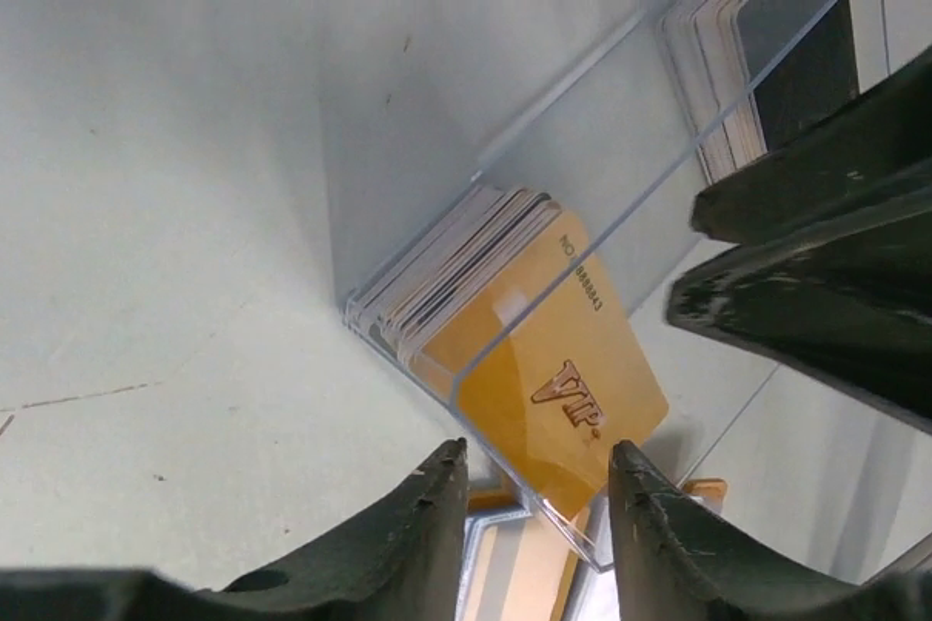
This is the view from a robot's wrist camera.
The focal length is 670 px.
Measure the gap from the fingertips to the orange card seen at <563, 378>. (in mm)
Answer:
43
